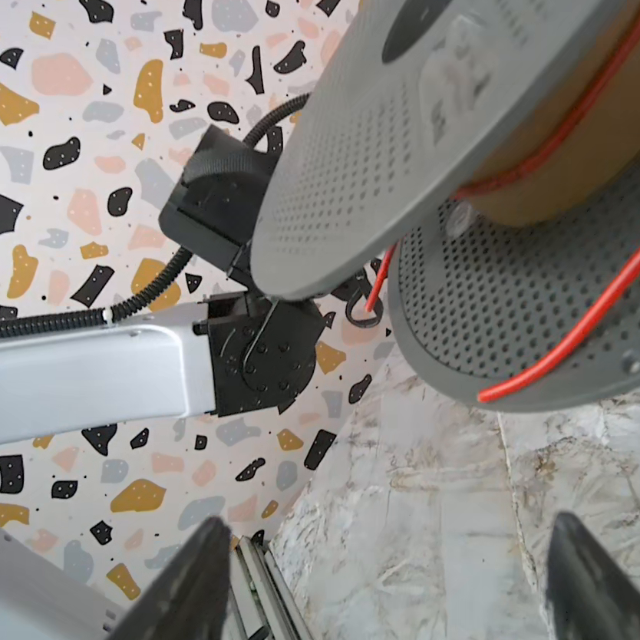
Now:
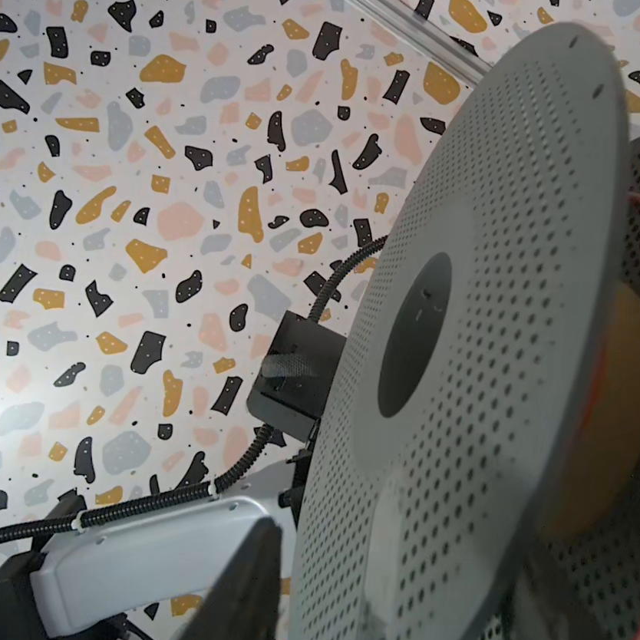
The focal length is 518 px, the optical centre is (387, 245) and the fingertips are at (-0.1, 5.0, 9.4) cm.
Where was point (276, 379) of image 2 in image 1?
[204, 181]
